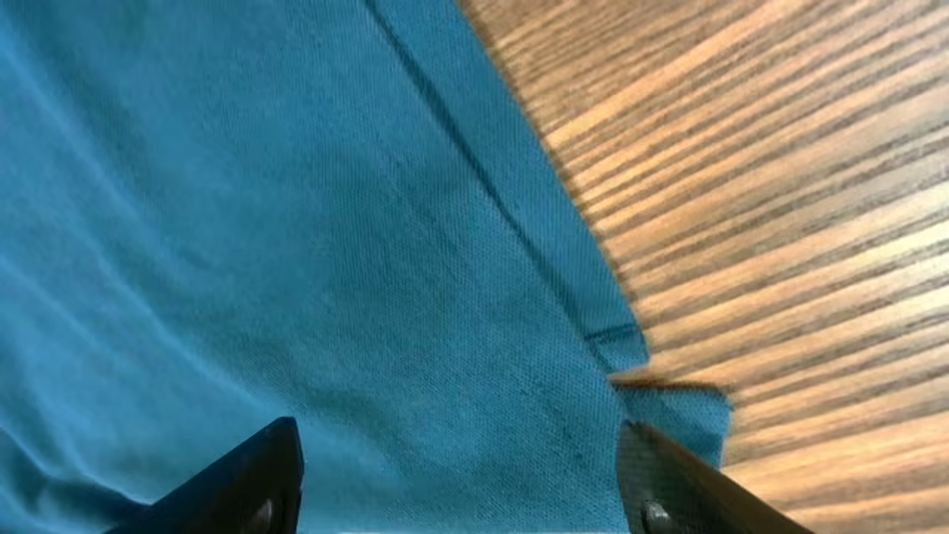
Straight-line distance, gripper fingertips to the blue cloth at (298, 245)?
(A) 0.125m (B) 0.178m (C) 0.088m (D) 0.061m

(C)

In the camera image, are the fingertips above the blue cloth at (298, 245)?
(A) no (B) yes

(A)

